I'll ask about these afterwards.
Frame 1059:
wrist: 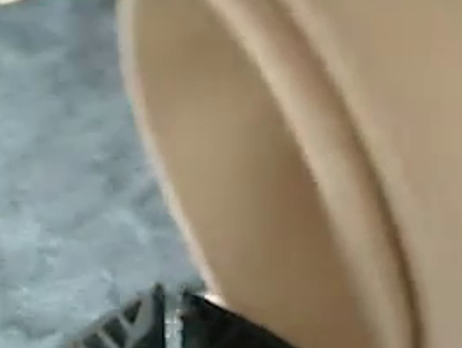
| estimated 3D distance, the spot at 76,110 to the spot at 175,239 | 3.8 cm |
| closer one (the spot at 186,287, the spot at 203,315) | The spot at 203,315 |
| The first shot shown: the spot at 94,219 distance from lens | 18.2 cm |
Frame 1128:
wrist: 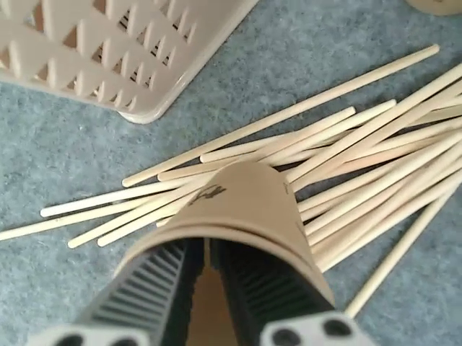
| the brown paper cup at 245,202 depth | 11.5 cm |
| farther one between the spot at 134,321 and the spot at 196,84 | The spot at 196,84 |
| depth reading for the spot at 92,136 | 21.3 cm |
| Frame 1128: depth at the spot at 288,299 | 8.3 cm |
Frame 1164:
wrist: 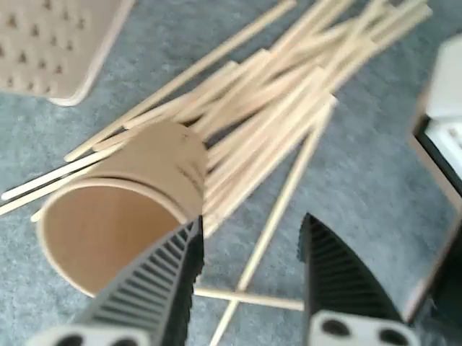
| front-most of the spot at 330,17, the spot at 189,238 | The spot at 189,238 |
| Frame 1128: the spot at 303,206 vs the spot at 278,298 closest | The spot at 278,298 |
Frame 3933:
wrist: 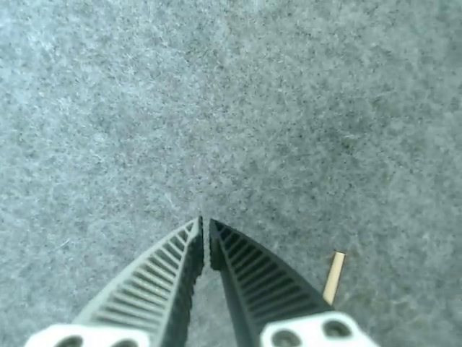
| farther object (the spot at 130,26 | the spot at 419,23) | The spot at 419,23 |
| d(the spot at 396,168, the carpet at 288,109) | 7.0 cm |
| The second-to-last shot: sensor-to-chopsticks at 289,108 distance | 21.2 cm |
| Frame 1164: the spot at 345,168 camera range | 22.1 cm |
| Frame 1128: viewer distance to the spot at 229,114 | 19.6 cm |
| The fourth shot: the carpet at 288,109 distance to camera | 16.6 cm |
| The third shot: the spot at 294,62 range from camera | 21.1 cm |
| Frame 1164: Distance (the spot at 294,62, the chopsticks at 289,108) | 3.0 cm |
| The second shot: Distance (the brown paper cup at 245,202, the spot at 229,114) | 9.4 cm |
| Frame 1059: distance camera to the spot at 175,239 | 18.5 cm |
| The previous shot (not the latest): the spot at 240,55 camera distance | 21.9 cm |
